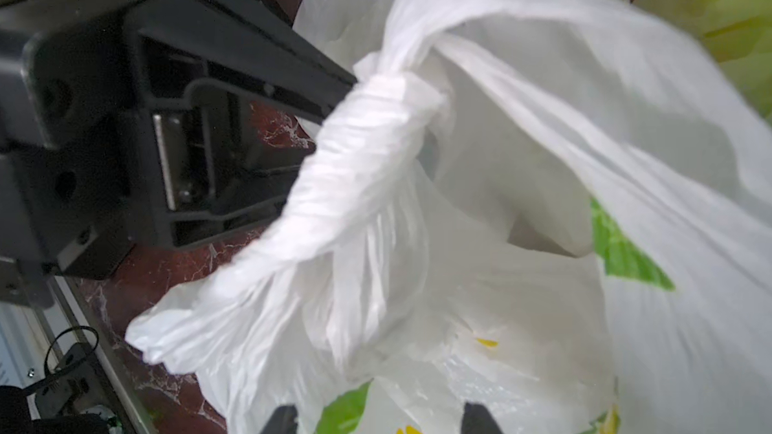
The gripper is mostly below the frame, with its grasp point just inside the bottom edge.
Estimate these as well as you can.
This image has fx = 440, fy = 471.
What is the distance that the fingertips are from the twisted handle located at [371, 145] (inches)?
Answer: 2.2
